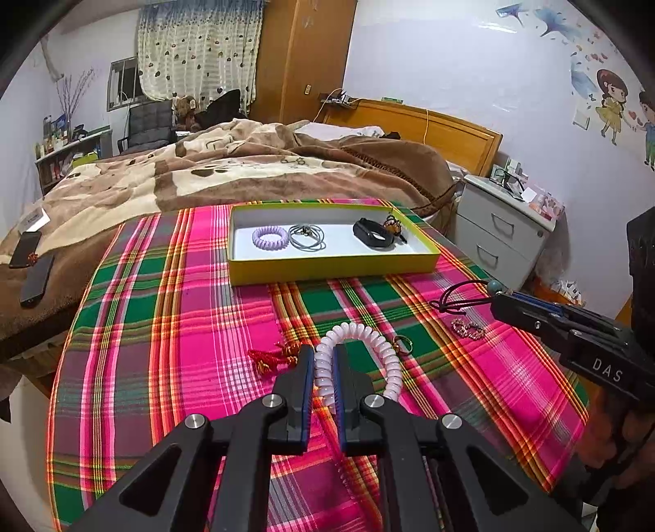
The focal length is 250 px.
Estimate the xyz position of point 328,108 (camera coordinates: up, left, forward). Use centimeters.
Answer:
(152.4, -3.7, 176.4)

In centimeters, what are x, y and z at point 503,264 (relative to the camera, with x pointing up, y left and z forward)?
(8.1, -68.4, 78.3)

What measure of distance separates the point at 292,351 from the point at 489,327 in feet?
0.81

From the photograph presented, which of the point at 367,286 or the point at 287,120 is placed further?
the point at 287,120

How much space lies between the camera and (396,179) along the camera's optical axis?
0.84m

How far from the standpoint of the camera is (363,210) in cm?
42.1

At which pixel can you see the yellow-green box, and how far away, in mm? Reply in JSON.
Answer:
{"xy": [332, 267], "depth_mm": 287}

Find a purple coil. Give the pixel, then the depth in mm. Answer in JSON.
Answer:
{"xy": [270, 237], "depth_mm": 351}

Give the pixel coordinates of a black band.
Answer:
(373, 237)

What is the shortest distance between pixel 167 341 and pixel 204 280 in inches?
3.59

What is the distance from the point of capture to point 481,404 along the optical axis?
18.6cm

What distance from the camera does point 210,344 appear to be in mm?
204

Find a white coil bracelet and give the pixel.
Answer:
(385,352)

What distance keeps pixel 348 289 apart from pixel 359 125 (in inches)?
70.90

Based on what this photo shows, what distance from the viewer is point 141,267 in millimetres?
264

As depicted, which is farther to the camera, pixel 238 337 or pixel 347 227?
pixel 347 227

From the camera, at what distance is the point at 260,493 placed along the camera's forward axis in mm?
42

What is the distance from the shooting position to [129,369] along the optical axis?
0.16m

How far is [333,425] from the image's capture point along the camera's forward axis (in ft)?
0.54

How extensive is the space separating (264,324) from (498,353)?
0.874ft
